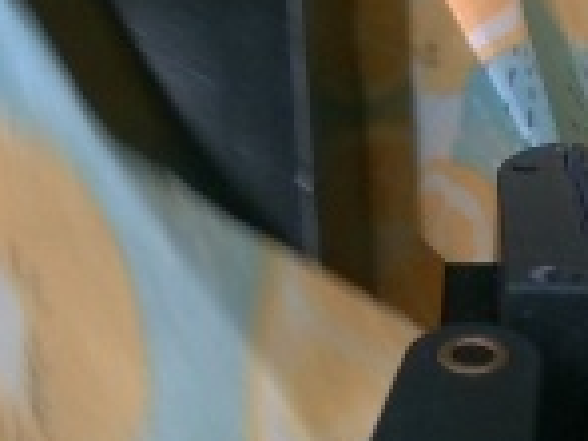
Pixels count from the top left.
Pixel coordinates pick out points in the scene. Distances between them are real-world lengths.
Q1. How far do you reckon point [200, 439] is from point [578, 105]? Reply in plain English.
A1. The distance is about 95 millimetres.

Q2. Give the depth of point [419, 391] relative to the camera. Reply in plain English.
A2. Depth: 68 millimetres.

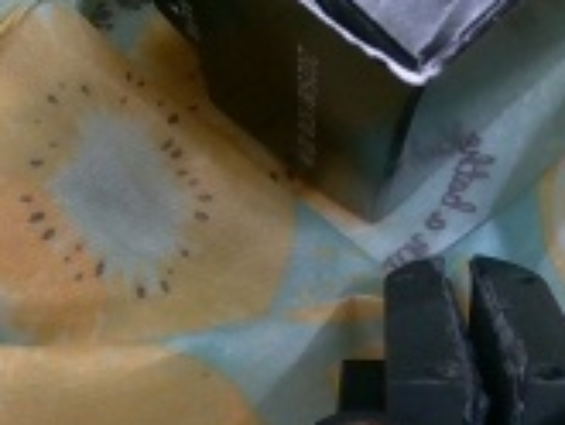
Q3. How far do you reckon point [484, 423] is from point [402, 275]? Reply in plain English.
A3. The distance is about 23 millimetres.

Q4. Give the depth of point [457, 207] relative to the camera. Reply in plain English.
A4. Depth: 112 millimetres.

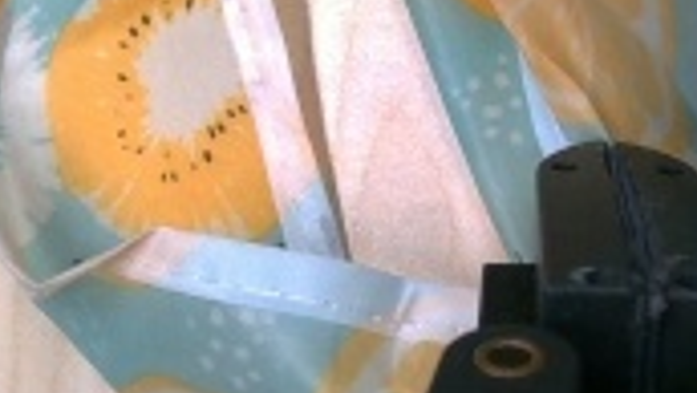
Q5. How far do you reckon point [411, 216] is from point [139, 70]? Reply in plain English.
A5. The distance is about 54 millimetres.

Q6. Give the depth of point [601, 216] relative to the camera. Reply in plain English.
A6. Depth: 86 millimetres.

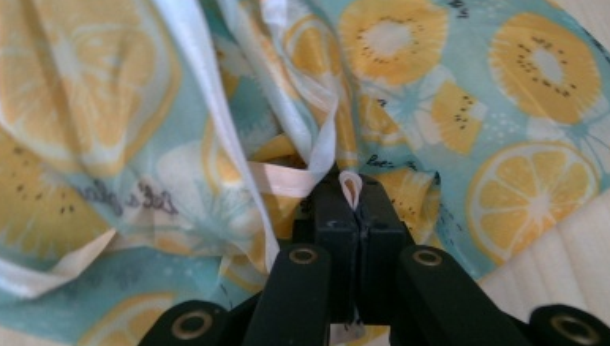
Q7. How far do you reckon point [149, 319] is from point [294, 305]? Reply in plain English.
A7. The distance is about 64 millimetres.

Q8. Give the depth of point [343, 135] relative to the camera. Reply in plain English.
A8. Depth: 106 millimetres.

